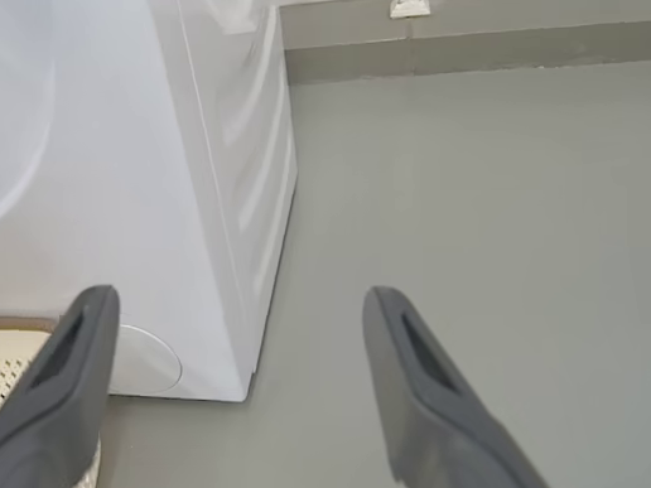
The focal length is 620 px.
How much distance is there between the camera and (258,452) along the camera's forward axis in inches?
23.67

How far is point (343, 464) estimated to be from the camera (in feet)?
1.926

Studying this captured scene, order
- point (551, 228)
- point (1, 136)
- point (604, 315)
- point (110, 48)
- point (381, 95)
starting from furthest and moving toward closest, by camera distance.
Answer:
point (381, 95) > point (551, 228) > point (604, 315) > point (1, 136) > point (110, 48)

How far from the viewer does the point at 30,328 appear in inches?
21.82

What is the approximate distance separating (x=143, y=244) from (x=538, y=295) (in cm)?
46.7

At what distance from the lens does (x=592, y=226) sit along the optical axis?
0.837 meters

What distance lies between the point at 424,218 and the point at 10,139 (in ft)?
1.870

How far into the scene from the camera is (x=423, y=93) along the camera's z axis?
117.0 centimetres

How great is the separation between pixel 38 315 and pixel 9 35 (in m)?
0.268

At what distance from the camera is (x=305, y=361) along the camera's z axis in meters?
0.691

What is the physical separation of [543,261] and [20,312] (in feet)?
1.961

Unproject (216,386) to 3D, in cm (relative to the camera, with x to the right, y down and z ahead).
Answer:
(-10.9, 14.2, 60.3)

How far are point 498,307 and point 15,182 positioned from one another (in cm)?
52.9

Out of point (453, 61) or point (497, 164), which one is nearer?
point (497, 164)

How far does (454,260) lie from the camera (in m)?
0.807

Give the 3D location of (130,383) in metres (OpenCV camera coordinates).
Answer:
(-0.201, 0.145, 0.612)

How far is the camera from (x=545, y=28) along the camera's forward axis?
116.7cm

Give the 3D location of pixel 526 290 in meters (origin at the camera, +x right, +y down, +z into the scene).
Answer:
(0.224, 0.054, 0.755)

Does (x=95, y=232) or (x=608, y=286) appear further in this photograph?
(x=608, y=286)

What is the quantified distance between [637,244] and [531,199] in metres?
0.142

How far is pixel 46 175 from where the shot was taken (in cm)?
45.2

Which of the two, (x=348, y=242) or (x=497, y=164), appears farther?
(x=497, y=164)

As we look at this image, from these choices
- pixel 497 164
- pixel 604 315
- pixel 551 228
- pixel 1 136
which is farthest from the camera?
pixel 497 164
